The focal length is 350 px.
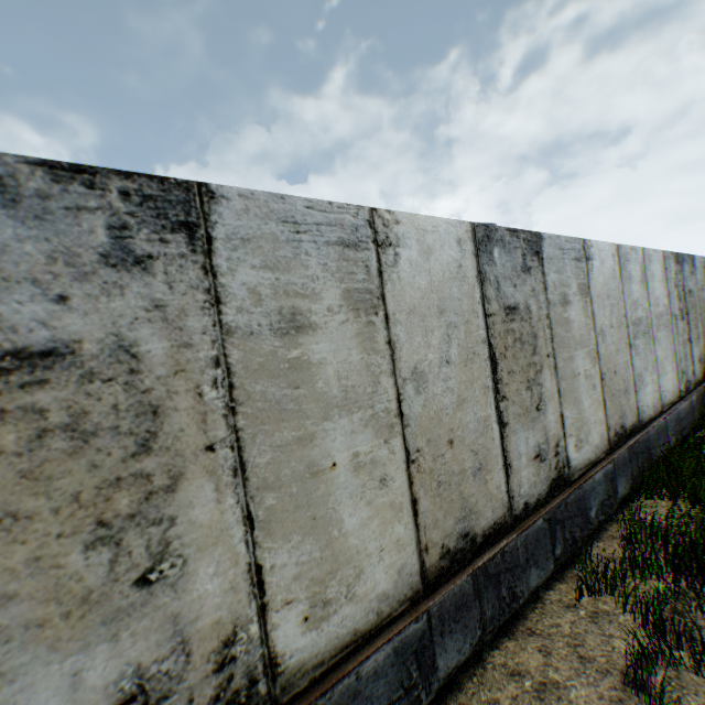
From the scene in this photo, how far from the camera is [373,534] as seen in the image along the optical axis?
7.97 feet

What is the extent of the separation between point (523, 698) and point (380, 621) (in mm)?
1358

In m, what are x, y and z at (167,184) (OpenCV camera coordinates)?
(-0.95, -0.86, 1.81)

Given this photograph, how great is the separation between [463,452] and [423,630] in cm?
134

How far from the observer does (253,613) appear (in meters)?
1.93

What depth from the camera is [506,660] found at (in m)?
2.98

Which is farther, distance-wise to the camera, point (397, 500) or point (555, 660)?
point (555, 660)

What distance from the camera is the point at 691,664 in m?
2.73

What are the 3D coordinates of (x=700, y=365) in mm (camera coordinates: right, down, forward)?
(7957, 290, 8070)

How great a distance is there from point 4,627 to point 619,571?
188 inches

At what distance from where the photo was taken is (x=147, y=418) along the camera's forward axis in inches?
66.6

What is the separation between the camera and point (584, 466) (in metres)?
4.36

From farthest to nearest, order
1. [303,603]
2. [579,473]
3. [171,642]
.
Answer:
1. [579,473]
2. [303,603]
3. [171,642]

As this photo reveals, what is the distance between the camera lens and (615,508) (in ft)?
16.4

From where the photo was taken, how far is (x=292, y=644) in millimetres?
2043

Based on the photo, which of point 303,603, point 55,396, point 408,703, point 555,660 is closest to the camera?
point 55,396

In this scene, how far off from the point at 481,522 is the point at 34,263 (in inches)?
139

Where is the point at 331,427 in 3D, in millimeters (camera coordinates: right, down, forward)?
(-139, 489, 2283)

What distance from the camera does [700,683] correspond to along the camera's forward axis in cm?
259

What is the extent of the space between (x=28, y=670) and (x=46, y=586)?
0.31 m

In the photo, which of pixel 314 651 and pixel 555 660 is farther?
pixel 555 660

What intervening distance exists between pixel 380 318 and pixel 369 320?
11cm
